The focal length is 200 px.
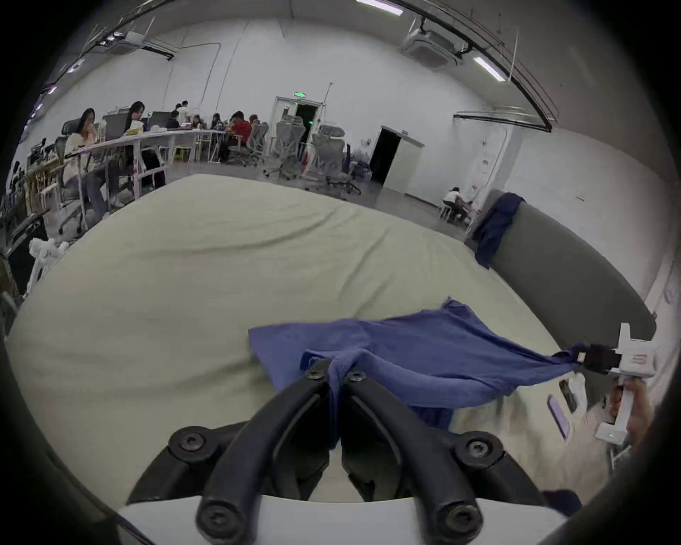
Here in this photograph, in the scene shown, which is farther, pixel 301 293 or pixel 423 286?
pixel 423 286

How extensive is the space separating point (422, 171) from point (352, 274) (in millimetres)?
7758

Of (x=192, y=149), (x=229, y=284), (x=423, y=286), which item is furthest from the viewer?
(x=192, y=149)

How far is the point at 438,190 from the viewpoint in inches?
277.02

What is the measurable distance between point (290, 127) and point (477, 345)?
3.820 m

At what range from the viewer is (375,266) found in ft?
1.969

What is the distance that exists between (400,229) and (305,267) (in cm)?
71.4

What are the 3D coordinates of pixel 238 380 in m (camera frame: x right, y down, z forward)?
(-0.138, 0.144, 0.227)

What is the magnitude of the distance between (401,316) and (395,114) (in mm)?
7505

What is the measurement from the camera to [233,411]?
7.54 inches

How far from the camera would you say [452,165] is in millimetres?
6400

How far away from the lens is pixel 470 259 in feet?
3.495

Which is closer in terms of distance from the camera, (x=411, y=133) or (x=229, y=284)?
(x=229, y=284)

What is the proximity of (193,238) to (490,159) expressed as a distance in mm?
9049

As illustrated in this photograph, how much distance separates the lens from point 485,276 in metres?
0.911

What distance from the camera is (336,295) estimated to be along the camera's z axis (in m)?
0.436

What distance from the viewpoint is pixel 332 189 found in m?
3.317

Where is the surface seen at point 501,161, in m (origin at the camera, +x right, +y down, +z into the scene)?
(5.869, -4.070, 5.062)

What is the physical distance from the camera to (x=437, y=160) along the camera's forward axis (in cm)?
630.6

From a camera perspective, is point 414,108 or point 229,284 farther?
point 414,108

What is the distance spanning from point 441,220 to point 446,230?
4.250ft

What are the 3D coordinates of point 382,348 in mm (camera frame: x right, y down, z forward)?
(60, 108, 276)

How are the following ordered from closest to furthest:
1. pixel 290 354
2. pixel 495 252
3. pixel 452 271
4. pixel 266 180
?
1. pixel 290 354
2. pixel 452 271
3. pixel 495 252
4. pixel 266 180
